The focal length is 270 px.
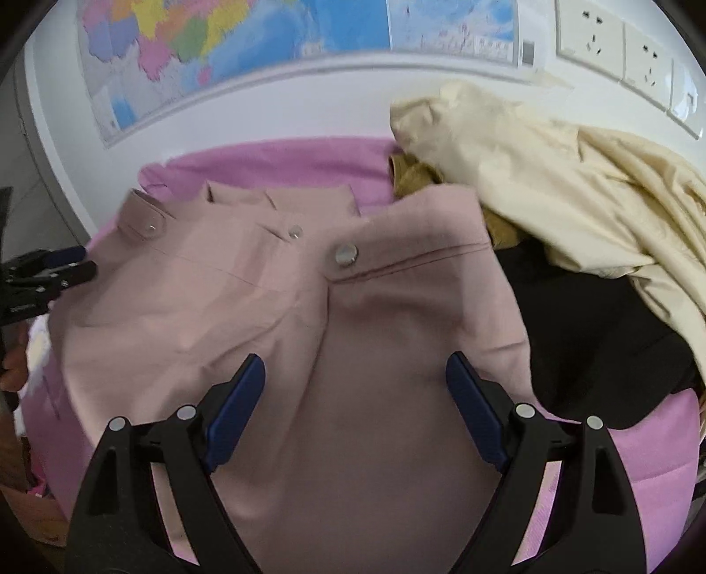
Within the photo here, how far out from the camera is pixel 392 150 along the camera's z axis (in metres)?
0.29

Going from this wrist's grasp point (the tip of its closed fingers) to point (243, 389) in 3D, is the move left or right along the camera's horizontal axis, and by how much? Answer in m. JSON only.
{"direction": "left", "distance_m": 0.040}

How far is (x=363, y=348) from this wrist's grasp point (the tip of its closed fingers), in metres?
0.01

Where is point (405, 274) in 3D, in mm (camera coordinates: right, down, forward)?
(28, -8, 138)

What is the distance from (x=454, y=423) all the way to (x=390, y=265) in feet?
0.28

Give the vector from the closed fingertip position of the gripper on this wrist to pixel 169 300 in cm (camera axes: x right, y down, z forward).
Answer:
(-12.8, -2.9, 2.9)

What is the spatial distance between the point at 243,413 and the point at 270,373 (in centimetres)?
4.3

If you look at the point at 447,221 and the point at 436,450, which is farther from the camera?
the point at 447,221

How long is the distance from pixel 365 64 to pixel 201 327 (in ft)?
1.01

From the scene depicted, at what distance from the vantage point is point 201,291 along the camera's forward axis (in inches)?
6.48

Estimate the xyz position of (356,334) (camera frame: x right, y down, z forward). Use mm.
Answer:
(2, 23, 139)

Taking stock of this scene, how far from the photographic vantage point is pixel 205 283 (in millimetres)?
168

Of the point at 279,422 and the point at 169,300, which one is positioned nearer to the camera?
the point at 279,422

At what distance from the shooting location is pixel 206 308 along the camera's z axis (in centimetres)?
15.8

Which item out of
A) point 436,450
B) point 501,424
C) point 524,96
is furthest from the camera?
point 524,96

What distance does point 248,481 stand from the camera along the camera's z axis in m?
0.09

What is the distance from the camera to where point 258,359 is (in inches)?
4.13

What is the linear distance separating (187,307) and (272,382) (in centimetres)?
8.4

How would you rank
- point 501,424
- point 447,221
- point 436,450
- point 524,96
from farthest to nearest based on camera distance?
point 524,96
point 447,221
point 436,450
point 501,424

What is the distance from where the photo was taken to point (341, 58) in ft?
0.74

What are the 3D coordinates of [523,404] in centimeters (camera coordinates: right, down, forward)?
(5.5, 3.7, 6.9)

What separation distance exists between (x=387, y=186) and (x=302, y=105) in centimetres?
14.7

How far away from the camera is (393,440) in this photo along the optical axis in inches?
3.98

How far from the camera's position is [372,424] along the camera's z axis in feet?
0.35

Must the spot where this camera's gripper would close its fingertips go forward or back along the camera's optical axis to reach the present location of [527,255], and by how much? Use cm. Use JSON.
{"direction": "forward", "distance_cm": 4.1}

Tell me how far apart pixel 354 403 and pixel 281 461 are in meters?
0.04
